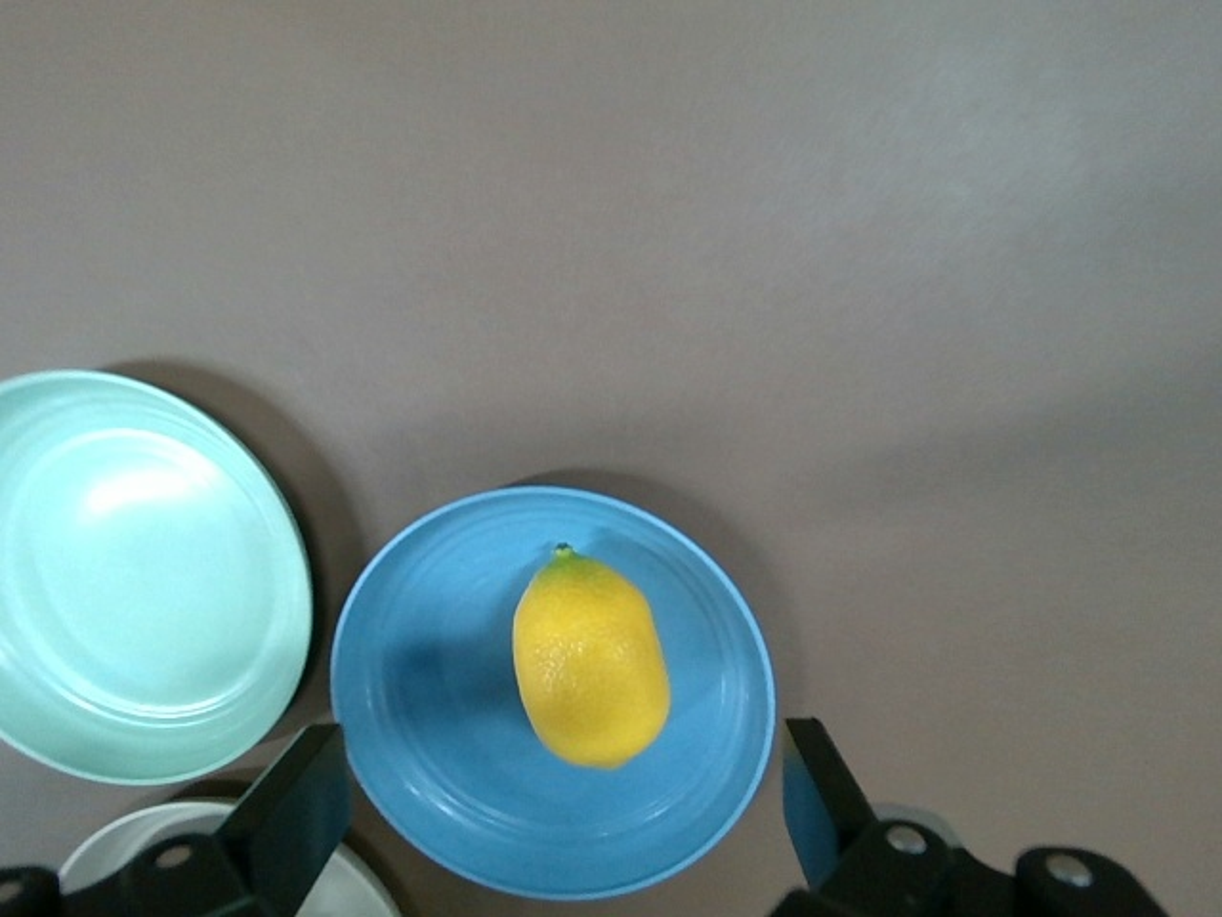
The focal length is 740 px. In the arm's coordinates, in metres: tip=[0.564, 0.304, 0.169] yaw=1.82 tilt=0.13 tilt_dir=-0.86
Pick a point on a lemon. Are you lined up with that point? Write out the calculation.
Lemon: at (592, 656)
Spot straight below the gripper: (629, 539)
Gap right in the image ≈ -0.010 m
Gap up in the image ≈ -0.031 m
Image right, in the arm's axes = (cos(yaw), sin(yaw)) = (cos(1.82), sin(1.82)) = (-0.247, 0.969)
Image up, in the arm's axes = (-sin(yaw), cos(yaw)) = (-0.969, -0.247)
Move = gap right × image right + gap up × image up = -0.010 × (-0.247, 0.969) + (-0.031) × (-0.969, -0.247) = (0.033, -0.002) m
Target = tip + move = (0.564, 0.304) + (0.033, -0.002) = (0.597, 0.302) m
Distance to move = √(0.033² + (-0.002)²) = 0.033 m
Lined up (within 0.02 m)? 0.033 ≥ 0.02, so no
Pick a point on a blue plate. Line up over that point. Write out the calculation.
Blue plate: at (421, 669)
Spot straight below the gripper: (629, 539)
Gap right in the image ≈ -0.095 m
Gap up in the image ≈ -0.062 m
Image right, in the arm's axes = (cos(yaw), sin(yaw)) = (cos(1.82), sin(1.82)) = (-0.247, 0.969)
Image up, in the arm's axes = (-sin(yaw), cos(yaw)) = (-0.969, -0.247)
Move = gap right × image right + gap up × image up = -0.095 × (-0.247, 0.969) + (-0.062) × (-0.969, -0.247) = (0.084, -0.077) m
Target = tip + move = (0.564, 0.304) + (0.084, -0.077) = (0.648, 0.227) m
Distance to move = √(0.084² + (-0.077)²) = 0.114 m
Lined up already (within 0.02 m)? 0.114 ≥ 0.02, so no
